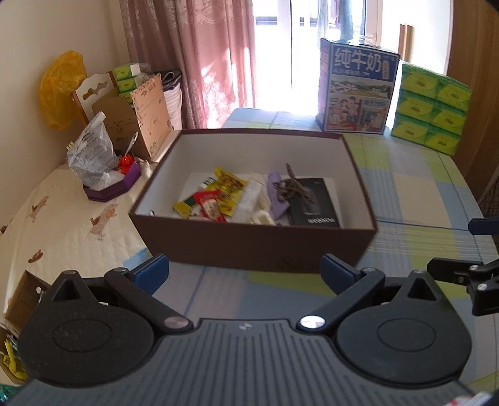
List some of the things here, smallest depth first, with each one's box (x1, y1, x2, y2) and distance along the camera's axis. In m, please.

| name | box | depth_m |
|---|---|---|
| black box | [288, 178, 340, 227] | 0.374 |
| red snack packet | [193, 190, 226, 222] | 0.419 |
| yellow snack bag | [206, 167, 247, 216] | 0.470 |
| green tissue pack | [401, 63, 439, 99] | 0.484 |
| brown cardboard box | [129, 129, 377, 272] | 0.505 |
| blue milk carton box | [316, 38, 400, 134] | 0.534 |
| green tissue pack | [396, 90, 435, 122] | 0.536 |
| green tissue pack | [391, 113, 430, 144] | 0.588 |
| purple tray | [83, 162, 141, 202] | 0.910 |
| clear plastic bag | [67, 112, 121, 189] | 0.922 |
| green tissue pack | [114, 62, 153, 81] | 1.089 |
| brown cardboard box | [92, 75, 172, 161] | 1.144 |
| green tissue pack | [117, 73, 153, 94] | 1.154 |
| pink curtain | [120, 0, 256, 128] | 1.331 |

